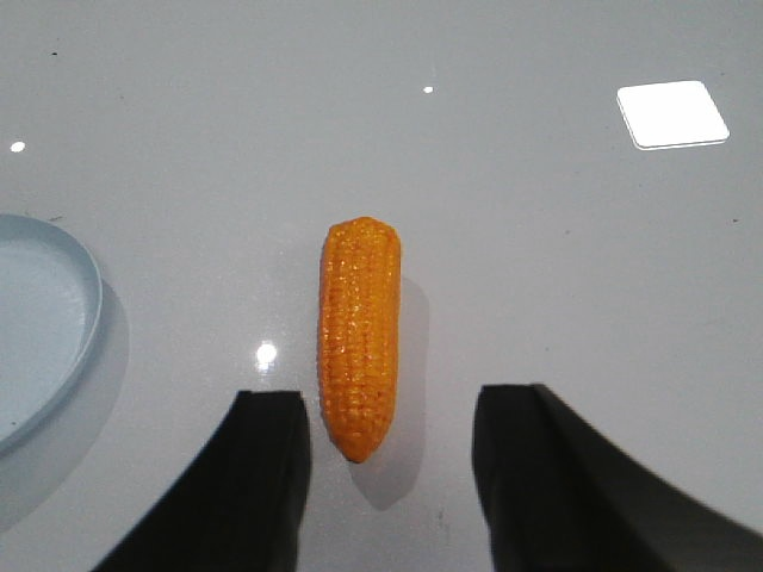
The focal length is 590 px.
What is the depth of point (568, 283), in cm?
34.6
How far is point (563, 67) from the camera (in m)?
0.47
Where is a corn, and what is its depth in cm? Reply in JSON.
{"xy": [361, 249], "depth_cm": 32.1}
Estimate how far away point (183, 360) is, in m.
0.34
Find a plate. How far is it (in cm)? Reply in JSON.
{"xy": [51, 291], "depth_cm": 38.1}
